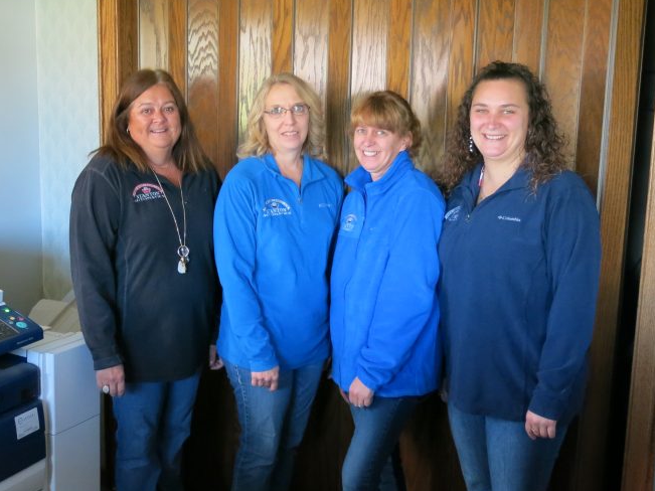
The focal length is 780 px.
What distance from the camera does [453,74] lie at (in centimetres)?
225

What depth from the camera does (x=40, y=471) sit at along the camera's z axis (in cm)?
202

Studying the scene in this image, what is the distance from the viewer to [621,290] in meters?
2.24

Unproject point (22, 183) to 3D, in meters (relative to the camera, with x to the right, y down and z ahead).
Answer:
(-1.08, -0.22, 2.66)

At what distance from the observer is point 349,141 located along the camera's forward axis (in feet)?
7.84

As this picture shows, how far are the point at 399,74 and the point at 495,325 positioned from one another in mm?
858

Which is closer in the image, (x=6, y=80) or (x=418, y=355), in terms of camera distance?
(x=418, y=355)

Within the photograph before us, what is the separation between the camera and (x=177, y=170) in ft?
7.06

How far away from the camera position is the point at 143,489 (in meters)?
2.18

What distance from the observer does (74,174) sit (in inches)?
106

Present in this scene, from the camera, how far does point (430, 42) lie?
2263mm

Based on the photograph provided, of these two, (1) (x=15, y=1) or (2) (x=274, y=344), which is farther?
(1) (x=15, y=1)

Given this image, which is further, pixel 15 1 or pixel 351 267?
pixel 15 1

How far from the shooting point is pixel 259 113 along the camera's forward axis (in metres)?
2.06

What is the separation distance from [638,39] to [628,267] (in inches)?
24.4

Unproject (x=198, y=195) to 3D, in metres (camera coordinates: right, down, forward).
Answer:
(-0.36, -0.14, 2.13)

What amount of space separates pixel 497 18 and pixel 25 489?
1.80 meters

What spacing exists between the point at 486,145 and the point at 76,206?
1.03m

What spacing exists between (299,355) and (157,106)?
0.77 meters

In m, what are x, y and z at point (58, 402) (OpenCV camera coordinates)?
(-0.72, 0.42, 2.04)

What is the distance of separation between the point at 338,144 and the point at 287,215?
18.7 inches
